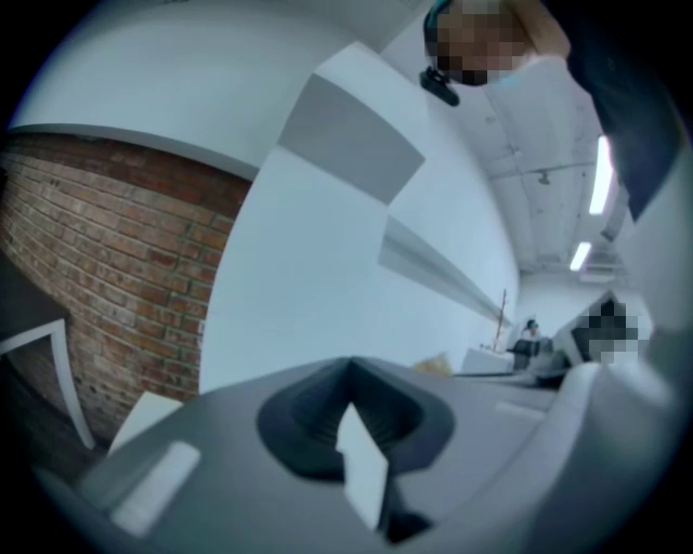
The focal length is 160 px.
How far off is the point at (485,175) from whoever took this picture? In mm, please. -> 1464 mm
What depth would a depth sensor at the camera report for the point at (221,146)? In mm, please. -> 309 mm
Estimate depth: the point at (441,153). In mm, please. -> 837 mm
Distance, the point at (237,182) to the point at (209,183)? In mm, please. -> 97 mm
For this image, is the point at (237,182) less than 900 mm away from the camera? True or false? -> true
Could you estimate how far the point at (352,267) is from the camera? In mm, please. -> 462 mm
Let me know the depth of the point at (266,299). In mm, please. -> 355 mm
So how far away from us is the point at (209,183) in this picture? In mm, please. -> 400 mm
